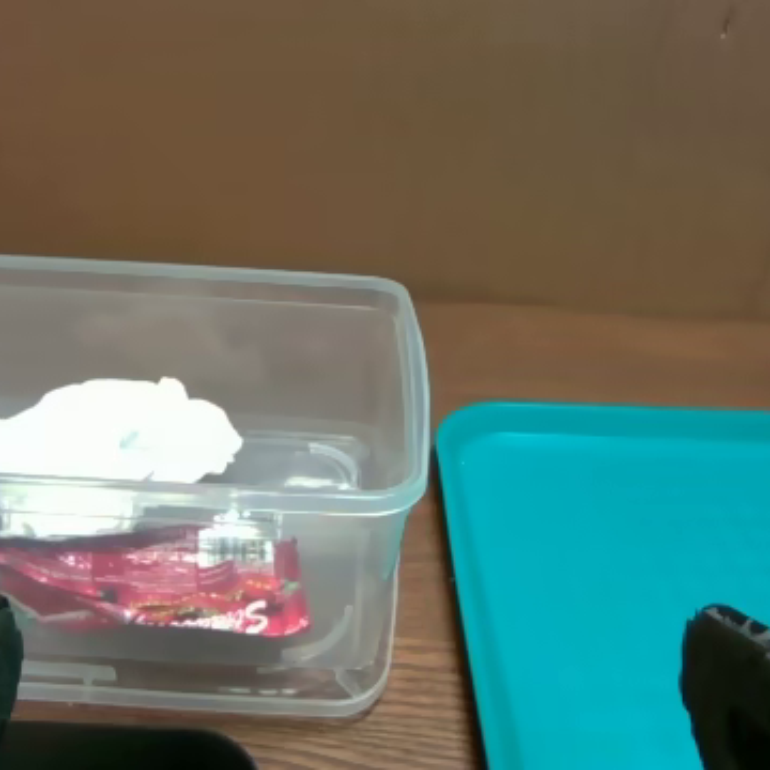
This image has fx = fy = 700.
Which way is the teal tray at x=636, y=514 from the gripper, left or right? Right
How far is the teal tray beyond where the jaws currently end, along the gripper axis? Approx. 23.5 centimeters
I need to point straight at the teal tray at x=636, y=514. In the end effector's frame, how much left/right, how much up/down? Right: 15.1 centimeters, then down: 15.3 centimeters
